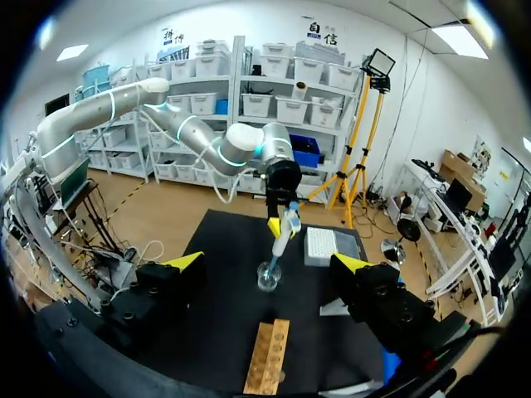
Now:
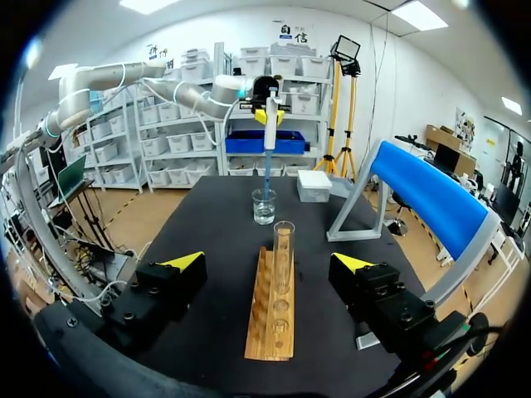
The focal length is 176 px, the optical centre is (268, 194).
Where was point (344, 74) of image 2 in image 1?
[372, 87]
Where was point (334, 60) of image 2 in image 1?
[365, 74]
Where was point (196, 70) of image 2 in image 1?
[212, 63]
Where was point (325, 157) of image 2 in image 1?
[338, 174]
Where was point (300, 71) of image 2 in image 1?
[326, 80]
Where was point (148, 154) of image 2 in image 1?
[156, 146]
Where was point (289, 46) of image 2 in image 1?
[316, 46]
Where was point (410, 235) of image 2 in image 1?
[406, 264]
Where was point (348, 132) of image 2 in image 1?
[365, 150]
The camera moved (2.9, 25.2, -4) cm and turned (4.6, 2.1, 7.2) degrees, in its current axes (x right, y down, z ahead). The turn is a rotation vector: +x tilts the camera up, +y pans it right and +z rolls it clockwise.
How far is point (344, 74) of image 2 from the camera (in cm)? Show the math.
In image 1: (372, 87)
Lens distortion: too large to triangulate
Estimated depth ≈ 156.9 cm
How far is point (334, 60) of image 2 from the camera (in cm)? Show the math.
In image 1: (365, 74)
Lens distortion: too large to triangulate
Estimated depth ≈ 129.2 cm
